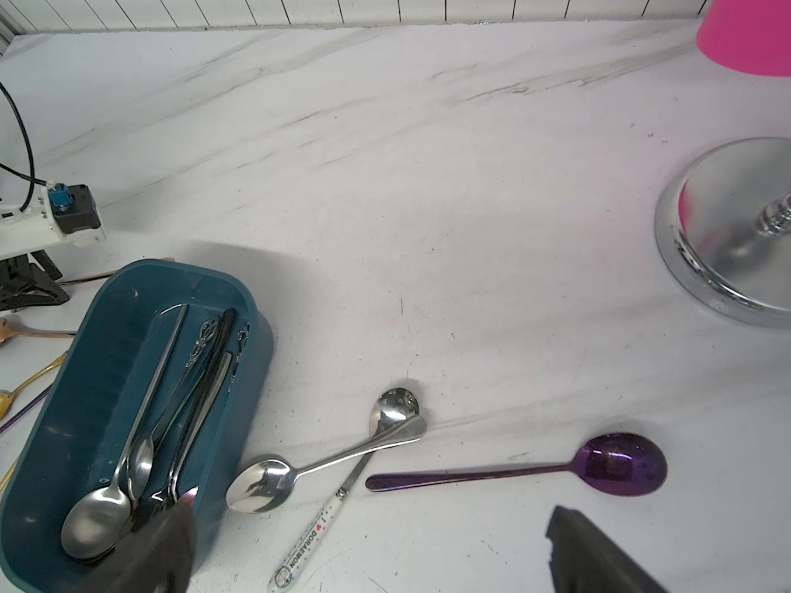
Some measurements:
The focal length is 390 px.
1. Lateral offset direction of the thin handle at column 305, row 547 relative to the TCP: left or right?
Easy: left.
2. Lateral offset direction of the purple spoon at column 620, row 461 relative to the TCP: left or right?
Easy: right.
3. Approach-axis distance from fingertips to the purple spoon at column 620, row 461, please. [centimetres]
Close to 13.2 cm.
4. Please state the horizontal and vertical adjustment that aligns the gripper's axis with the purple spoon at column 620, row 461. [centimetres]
Shift 16.9 cm to the right and 11.7 cm down.
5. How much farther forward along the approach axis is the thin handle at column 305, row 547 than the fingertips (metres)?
It's 0.133 m.
